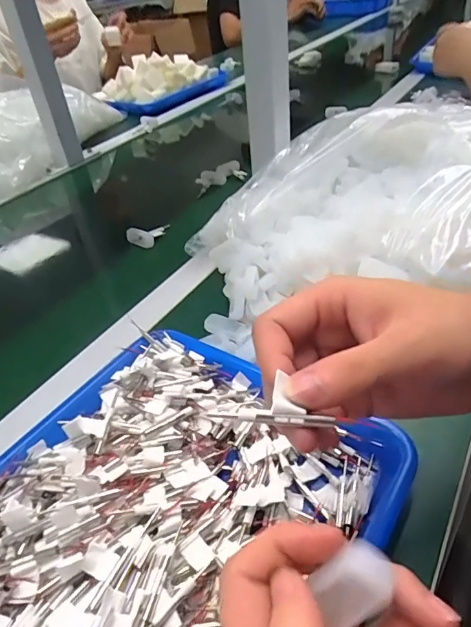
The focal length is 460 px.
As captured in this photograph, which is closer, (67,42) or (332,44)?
(67,42)

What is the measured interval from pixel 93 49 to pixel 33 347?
0.840 meters

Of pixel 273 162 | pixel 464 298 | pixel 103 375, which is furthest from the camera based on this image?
pixel 273 162

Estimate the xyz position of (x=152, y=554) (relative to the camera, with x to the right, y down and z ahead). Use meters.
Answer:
(-0.046, 0.135, 0.256)

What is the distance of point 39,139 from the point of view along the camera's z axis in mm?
849

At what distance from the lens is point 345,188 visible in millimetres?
543

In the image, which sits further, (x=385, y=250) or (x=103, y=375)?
(x=385, y=250)

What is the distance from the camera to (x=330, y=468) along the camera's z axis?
0.322 meters

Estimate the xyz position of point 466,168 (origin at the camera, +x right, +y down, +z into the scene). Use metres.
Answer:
(0.227, -0.143, 0.451)

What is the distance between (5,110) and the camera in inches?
30.63

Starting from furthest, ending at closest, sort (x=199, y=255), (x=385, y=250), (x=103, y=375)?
(x=199, y=255) > (x=385, y=250) > (x=103, y=375)

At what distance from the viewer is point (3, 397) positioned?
1056 millimetres

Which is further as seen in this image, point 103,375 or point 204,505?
point 103,375

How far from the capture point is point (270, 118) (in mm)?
563

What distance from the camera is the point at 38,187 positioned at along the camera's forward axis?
0.800 metres

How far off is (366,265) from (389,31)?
1.568 meters

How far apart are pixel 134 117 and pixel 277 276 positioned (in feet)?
2.442

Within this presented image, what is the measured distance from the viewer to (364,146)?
0.557 m

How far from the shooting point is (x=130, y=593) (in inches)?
9.44

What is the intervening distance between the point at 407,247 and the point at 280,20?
29.0cm

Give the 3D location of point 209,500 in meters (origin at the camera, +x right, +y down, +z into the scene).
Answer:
(-0.016, 0.120, 0.294)

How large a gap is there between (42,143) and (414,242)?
2.372ft

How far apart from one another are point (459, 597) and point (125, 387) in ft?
1.067
